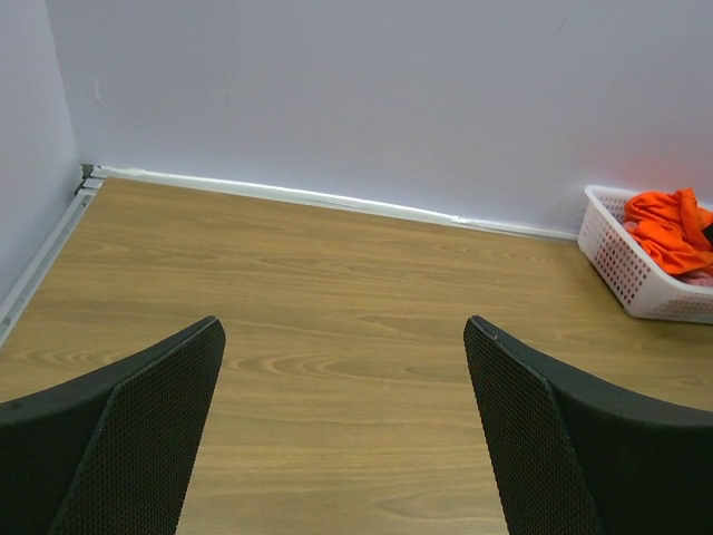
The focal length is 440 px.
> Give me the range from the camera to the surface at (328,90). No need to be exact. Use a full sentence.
The estimated depth of the surface at (328,90) from the camera is 62 cm.
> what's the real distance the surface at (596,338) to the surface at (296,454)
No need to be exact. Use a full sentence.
The 3D distance between the surface at (596,338) and the surface at (296,454) comes to 47 cm.
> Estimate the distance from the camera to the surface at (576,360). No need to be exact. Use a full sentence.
The estimated depth of the surface at (576,360) from the camera is 59 cm.
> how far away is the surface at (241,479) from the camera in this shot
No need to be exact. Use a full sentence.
The estimated depth of the surface at (241,479) from the camera is 37 cm.
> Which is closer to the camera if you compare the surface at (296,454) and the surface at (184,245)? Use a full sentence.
Looking at the surface at (296,454) and the surface at (184,245), what sits nearer the lens is the surface at (296,454).
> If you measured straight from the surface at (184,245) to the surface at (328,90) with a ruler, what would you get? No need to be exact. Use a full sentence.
distance from the surface at (184,245) to the surface at (328,90) is roughly 30 cm
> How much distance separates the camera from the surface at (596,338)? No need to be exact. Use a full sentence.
Along the camera's viewing axis, the surface at (596,338) is 63 cm out.
